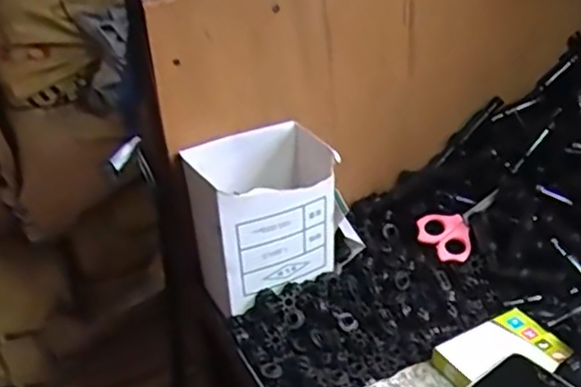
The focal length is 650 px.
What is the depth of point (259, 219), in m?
0.568
